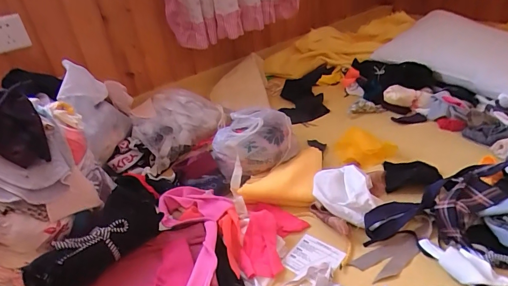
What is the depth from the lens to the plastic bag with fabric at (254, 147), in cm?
94.6
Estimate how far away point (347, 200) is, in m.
0.767
